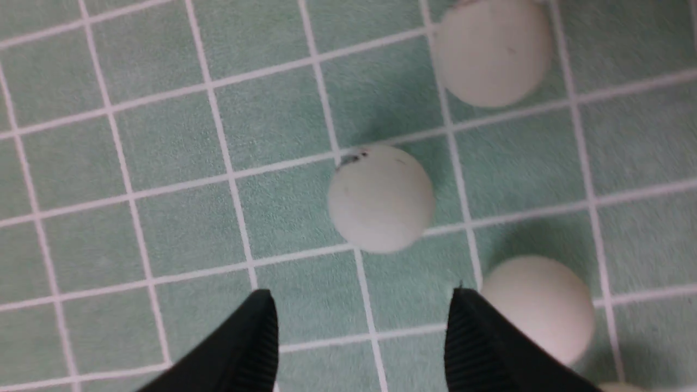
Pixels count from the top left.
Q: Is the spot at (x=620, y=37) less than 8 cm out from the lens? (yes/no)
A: No.
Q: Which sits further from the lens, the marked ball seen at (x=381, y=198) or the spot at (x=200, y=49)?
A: It would be the spot at (x=200, y=49).
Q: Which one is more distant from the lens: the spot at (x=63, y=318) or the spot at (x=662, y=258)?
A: That would be the spot at (x=63, y=318).
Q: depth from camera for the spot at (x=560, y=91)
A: Roughly 19.2 cm from the viewpoint.
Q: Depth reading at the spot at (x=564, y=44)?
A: Maybe 19.0 cm.
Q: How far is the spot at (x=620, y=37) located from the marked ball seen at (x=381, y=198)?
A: 11.0 cm or so.
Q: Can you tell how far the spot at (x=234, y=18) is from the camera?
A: The depth is 20.9 cm.
